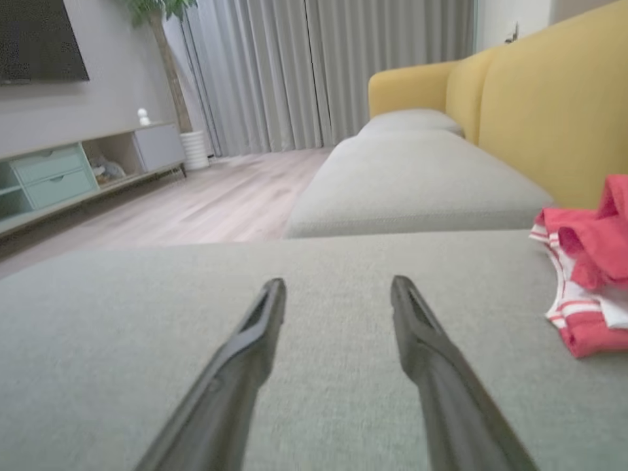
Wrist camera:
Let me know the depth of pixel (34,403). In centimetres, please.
23.9 cm.

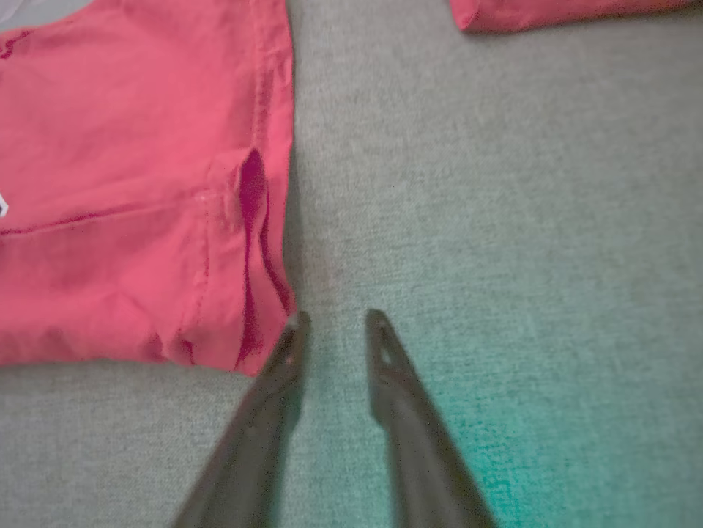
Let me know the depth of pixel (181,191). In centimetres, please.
10.9 cm.

